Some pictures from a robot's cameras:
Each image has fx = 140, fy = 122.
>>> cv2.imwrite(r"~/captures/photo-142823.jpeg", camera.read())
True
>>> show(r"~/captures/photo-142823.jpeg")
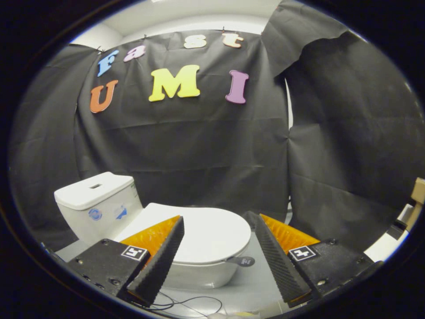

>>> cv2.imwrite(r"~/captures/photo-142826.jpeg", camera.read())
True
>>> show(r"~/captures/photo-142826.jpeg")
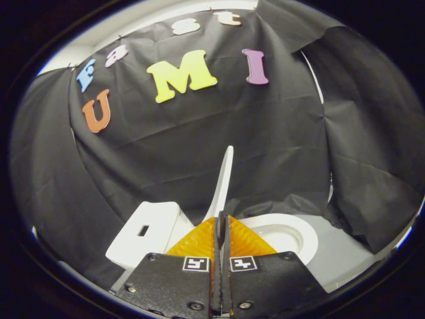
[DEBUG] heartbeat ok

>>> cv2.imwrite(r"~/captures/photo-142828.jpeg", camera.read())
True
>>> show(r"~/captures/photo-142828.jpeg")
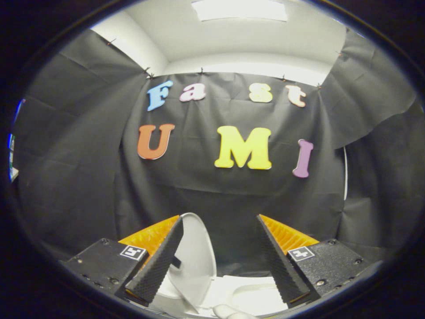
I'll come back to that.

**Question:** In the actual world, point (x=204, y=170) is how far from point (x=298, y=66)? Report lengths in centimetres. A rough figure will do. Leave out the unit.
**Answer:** 196

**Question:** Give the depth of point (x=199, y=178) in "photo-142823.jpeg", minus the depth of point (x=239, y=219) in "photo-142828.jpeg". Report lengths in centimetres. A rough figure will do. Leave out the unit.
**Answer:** 20

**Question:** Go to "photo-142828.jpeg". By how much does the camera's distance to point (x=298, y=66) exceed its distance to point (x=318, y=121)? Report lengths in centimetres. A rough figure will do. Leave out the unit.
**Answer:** 30

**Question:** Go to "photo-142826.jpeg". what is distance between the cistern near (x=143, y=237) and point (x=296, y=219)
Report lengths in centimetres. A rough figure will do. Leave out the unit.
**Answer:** 55

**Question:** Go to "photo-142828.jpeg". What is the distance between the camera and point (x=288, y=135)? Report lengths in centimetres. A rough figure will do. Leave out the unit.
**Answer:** 96

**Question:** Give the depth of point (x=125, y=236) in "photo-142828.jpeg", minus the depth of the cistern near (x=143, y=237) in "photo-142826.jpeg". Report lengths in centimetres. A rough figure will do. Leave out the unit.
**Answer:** 57

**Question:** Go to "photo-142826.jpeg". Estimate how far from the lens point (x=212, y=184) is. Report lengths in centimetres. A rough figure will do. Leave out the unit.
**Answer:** 106

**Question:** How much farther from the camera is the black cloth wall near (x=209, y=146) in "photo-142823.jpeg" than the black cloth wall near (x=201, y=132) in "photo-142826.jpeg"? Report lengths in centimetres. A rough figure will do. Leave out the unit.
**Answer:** 16

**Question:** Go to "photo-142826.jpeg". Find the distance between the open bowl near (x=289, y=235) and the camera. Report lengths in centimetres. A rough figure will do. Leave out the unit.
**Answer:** 43

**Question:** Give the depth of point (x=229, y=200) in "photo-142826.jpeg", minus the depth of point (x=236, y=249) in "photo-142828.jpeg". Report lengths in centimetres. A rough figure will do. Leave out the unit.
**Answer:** 29

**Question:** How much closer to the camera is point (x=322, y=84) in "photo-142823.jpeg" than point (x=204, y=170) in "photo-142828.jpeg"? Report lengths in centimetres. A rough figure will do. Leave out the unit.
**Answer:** 54

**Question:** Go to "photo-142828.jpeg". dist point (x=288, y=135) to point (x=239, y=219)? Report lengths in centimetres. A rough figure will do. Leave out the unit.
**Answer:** 80

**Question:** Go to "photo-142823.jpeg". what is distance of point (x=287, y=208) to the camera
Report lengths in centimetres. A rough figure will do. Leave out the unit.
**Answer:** 100

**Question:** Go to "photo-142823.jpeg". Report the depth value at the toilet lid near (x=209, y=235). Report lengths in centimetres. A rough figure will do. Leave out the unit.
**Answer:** 40

